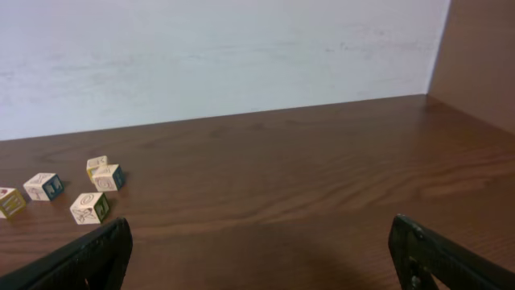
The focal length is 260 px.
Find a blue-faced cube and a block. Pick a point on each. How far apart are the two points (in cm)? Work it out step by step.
Blue-faced cube: at (108, 176), depth ≈ 38.3 cm
Block: at (43, 186), depth ≈ 36.9 cm
Gap in the image plane ≈ 8.6 cm
Depth gap = 38.3 − 36.9 = 1.4 cm
Straight-line distance = √(gap in the image plane² + depth gap²) = √(8.6² + 1.4²) = 8.7 cm
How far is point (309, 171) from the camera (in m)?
0.415
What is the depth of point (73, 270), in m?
0.067
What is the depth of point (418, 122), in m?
0.546
